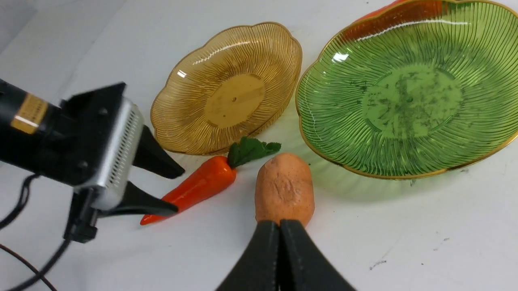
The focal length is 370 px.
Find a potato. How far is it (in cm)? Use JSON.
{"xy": [285, 196], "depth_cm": 35.0}
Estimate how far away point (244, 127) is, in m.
0.50
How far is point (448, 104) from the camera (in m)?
0.40
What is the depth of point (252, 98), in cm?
53.8
